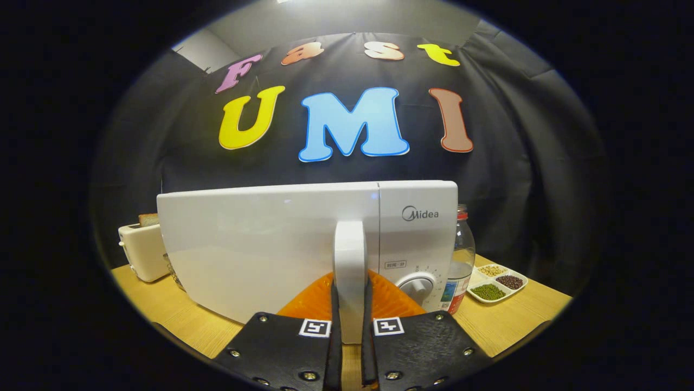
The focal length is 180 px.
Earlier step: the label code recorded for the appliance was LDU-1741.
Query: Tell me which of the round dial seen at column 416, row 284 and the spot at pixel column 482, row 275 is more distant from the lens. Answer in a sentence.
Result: Comparing how far the round dial seen at column 416, row 284 and the spot at pixel column 482, row 275 are from the camera, the farther is the spot at pixel column 482, row 275.
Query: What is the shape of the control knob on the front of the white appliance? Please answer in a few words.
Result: Round, like a disc
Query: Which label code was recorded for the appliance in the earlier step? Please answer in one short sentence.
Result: The recorded label code was LDU-1741.
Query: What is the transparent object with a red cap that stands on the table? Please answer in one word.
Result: Bottle
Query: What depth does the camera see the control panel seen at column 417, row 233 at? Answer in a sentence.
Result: The control panel seen at column 417, row 233 is at a depth of 13.6 centimeters.
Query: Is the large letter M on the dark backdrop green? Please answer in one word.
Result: No
